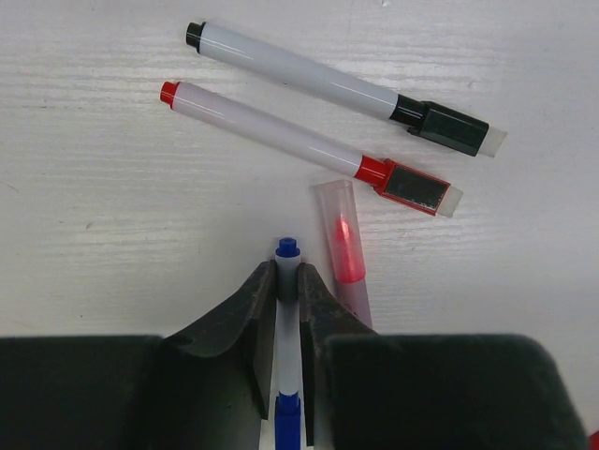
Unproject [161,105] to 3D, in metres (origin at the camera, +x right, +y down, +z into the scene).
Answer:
(-0.049, -0.043, 0.126)

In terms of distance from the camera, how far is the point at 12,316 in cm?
15.1

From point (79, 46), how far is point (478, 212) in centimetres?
15.6

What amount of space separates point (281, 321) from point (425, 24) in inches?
4.80

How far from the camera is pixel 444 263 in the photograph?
15.4cm

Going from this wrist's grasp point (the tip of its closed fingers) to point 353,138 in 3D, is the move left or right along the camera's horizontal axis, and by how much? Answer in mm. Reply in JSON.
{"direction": "right", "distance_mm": 24}

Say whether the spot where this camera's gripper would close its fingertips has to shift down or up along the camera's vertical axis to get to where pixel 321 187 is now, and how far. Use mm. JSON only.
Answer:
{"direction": "up", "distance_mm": 33}

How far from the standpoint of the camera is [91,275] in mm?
147

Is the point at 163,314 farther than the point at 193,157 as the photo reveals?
Yes

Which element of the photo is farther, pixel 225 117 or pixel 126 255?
pixel 126 255

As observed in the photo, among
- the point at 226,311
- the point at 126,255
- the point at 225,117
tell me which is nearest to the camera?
the point at 226,311

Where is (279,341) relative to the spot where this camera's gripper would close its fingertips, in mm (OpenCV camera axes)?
(-4, 31, 7)

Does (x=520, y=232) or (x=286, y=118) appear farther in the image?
(x=520, y=232)

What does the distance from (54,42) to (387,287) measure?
0.15m

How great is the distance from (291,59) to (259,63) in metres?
0.01

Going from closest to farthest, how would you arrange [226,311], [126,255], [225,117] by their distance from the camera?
1. [226,311]
2. [225,117]
3. [126,255]

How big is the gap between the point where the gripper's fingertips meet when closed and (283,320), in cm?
2.1

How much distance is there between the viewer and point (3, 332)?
0.15 metres

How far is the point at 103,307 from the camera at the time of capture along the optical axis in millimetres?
152

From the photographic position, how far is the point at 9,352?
3.3 cm

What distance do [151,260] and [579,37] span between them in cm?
17.7

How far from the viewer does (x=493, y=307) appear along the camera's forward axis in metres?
0.16

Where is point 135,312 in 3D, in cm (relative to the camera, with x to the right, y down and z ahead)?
(-7.1, 3.5, 15.4)

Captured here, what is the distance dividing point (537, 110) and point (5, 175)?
0.645 feet

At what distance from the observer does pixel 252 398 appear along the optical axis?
83 mm

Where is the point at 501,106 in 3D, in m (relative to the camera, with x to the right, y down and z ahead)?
(0.073, -0.045, 0.133)

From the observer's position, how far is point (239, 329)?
0.08 metres
